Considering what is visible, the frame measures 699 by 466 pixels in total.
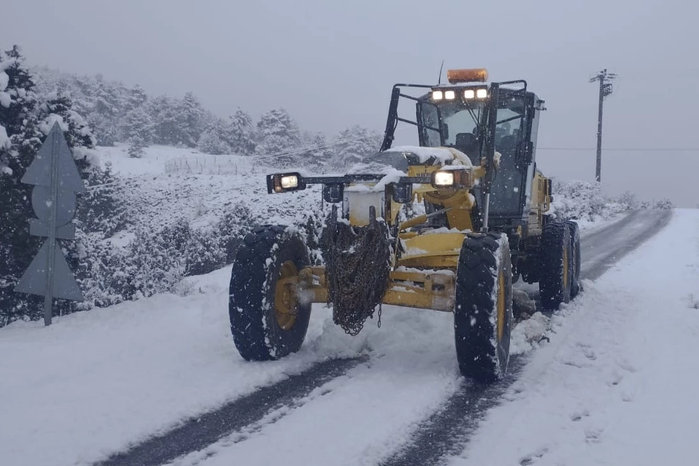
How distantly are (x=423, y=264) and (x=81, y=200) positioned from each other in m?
14.7

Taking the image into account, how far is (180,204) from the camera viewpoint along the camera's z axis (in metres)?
22.5

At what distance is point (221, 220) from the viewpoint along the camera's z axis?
17141mm

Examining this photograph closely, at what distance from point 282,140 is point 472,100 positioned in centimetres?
3517

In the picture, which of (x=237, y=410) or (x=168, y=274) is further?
(x=168, y=274)

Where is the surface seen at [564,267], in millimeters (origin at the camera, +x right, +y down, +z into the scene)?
(2862, 460, 7430)

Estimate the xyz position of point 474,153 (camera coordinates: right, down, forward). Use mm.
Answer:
(1477, -943, 6590)

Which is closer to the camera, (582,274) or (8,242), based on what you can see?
(8,242)

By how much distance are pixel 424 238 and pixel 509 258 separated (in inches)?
30.2

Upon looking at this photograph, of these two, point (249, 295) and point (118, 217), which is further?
point (118, 217)

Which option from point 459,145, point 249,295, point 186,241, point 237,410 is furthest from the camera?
point 186,241

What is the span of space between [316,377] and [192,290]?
14.9 feet

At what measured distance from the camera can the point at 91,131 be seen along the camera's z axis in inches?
418

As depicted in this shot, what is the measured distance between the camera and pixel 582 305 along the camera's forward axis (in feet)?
25.1

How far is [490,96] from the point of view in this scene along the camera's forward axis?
218 inches

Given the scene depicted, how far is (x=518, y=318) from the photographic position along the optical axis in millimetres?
6191

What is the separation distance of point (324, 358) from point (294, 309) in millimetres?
520

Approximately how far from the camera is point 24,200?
26.9 feet

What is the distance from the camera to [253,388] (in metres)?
4.20

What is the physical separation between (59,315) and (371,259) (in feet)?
17.9

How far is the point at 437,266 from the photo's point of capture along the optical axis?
5129 millimetres

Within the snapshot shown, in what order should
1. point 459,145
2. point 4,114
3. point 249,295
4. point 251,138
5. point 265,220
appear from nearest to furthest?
1. point 249,295
2. point 459,145
3. point 4,114
4. point 265,220
5. point 251,138

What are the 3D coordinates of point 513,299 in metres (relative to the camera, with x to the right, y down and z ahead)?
(1.86, 0.76, 6.33)
